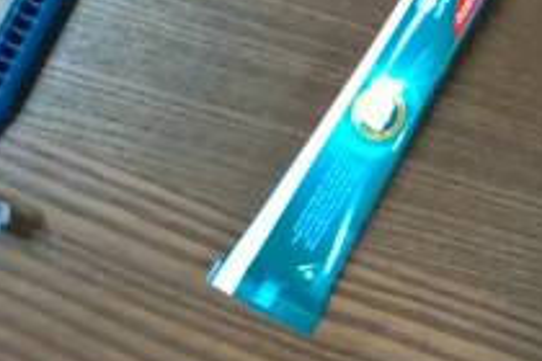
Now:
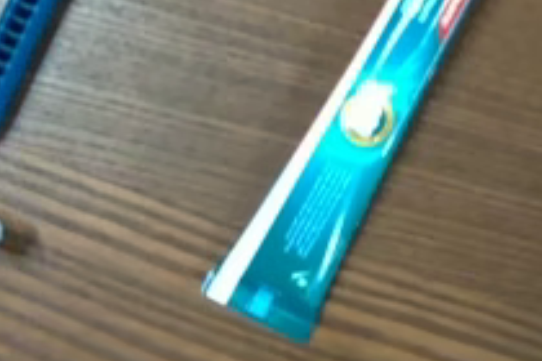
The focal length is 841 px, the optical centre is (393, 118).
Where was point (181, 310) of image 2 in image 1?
[186, 298]
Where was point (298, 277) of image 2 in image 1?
[304, 269]
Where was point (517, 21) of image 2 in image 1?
[530, 20]
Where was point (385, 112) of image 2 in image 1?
[397, 107]
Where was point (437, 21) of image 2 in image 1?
[452, 18]
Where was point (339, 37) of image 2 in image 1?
[353, 30]
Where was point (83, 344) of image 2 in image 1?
[88, 329]
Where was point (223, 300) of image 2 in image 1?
[228, 290]
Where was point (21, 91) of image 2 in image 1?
[33, 75]
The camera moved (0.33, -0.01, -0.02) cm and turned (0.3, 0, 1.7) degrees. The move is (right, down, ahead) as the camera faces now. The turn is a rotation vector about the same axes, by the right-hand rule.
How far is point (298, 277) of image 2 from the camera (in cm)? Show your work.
In image 1: (304, 269)
Lens distortion: small
Without the rotation = (304, 269) rotated by (-0.3, 0, -1.7) degrees = (309, 276)
Parallax in x = 309 - 298 = 11 px
Pixels from centre = 309 - 393 = -84 px
Depth = (focal length · move right - pixels from centre · move ahead) / parallax = (841 · 0.33 - (-84) · (-0.02)) / 11 = (277.53 - 1.68) / 11 = 275.85 / 11 = 25.1 cm
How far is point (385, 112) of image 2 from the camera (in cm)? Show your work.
In image 1: (397, 107)
Lens distortion: small
Without the rotation = (397, 107) rotated by (-0.3, 0, -1.7) degrees = (397, 111)
Parallax in x = 397 - 385 = 12 px
Pixels from centre = 397 - 393 = 4 px
Depth = (focal length · move right - pixels from centre · move ahead) / parallax = (841 · 0.33 - 4 · (-0.02)) / 12 = (277.53 - (-0.08)) / 12 = 277.61 / 12 = 23.1 cm
